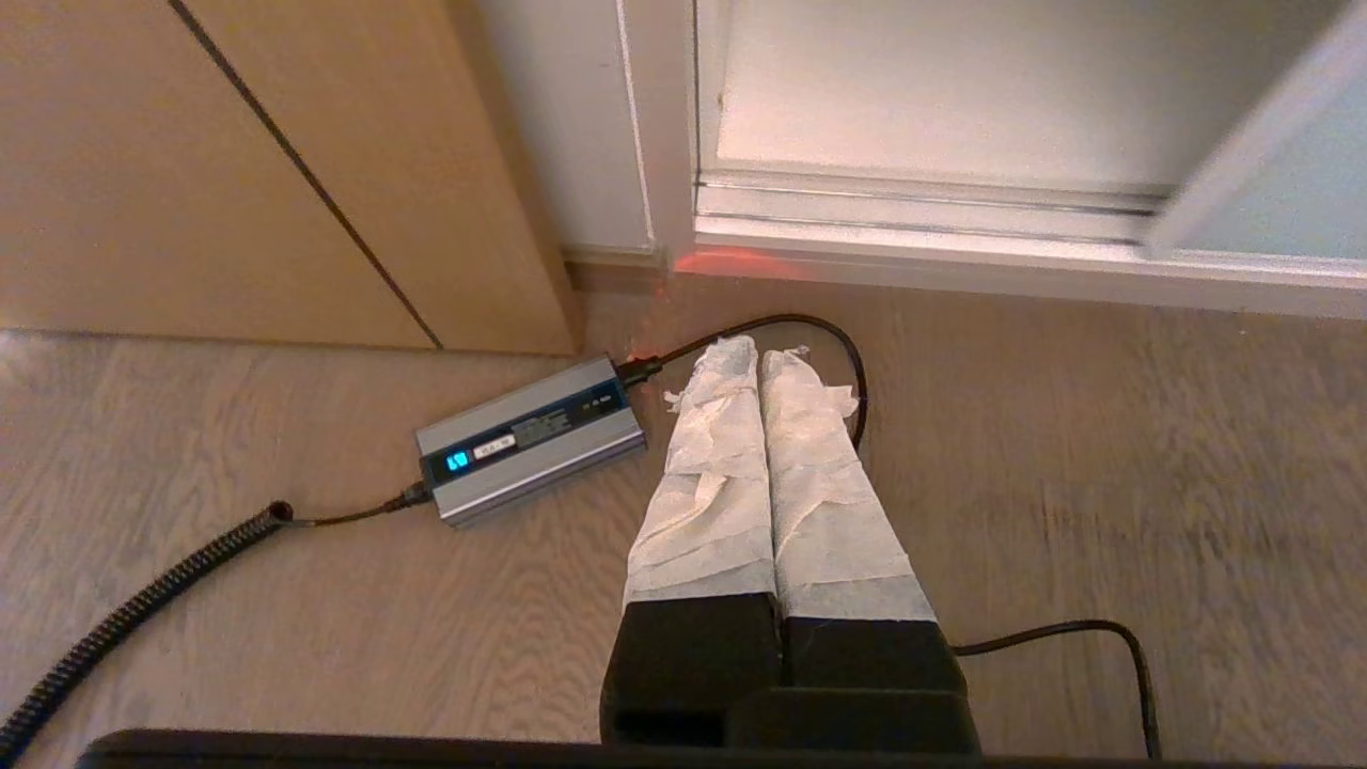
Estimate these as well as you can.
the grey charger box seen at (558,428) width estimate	11.1 cm
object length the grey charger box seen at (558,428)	22.6 cm
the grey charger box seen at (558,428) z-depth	74.3 cm
